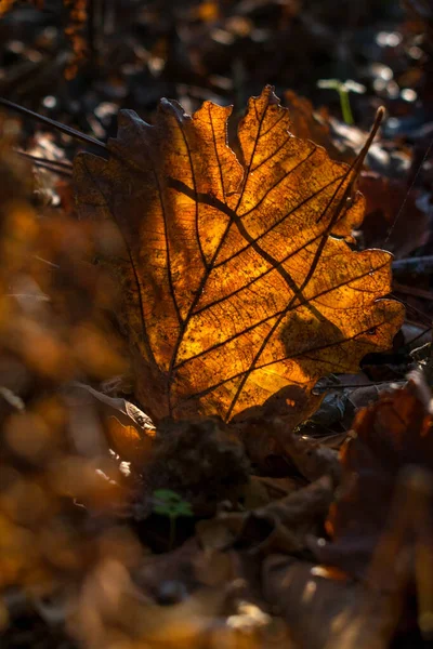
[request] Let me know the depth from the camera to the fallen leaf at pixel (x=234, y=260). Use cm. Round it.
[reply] 35 centimeters
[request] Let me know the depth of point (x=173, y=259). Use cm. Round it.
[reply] 35 centimeters
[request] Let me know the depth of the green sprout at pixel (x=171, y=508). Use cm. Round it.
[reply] 30 centimeters
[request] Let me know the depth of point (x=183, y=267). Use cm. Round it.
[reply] 35 centimeters
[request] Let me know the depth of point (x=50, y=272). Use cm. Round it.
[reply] 36 centimeters
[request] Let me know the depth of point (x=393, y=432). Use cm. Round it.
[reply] 30 centimeters
